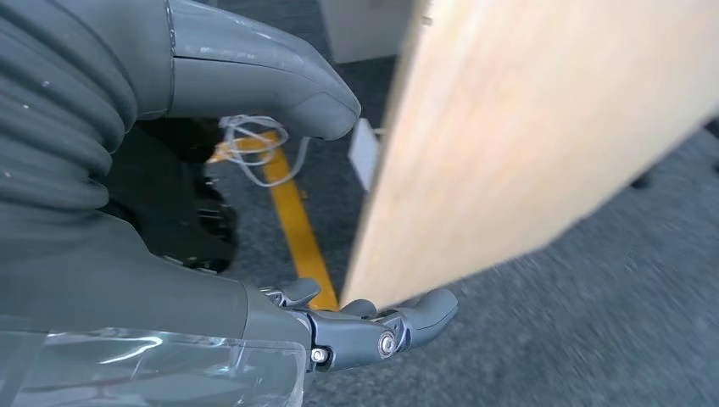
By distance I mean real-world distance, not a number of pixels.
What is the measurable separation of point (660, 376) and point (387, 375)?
61.2cm

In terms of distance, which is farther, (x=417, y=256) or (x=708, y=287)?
(x=708, y=287)

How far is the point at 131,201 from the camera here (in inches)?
10.76

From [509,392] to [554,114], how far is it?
61.1 centimetres

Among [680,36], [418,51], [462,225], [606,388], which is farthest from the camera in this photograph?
[606,388]

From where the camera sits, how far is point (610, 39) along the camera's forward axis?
289 millimetres

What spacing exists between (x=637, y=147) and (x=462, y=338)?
0.483 m

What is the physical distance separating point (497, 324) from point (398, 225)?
0.509 m

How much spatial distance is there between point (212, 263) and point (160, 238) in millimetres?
92

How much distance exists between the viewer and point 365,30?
3.803ft

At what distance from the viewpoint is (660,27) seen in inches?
11.95

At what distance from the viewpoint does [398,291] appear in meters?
0.721

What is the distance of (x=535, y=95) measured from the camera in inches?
12.39

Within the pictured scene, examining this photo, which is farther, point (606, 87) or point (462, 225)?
point (462, 225)

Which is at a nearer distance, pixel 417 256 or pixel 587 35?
pixel 587 35

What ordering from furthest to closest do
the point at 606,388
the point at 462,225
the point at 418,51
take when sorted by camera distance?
the point at 606,388 > the point at 462,225 > the point at 418,51

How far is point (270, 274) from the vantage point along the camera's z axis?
80.7 cm

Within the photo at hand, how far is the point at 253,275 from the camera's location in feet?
2.625

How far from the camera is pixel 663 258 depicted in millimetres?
963

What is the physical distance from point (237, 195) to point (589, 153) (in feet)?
2.401

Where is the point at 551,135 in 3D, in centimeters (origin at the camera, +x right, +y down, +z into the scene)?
(21.0, -8.0, 39.5)

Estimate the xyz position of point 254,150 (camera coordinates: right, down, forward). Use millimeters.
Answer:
(-272, -154, 963)

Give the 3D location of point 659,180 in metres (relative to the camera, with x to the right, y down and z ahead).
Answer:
(0.930, -0.088, 1.116)
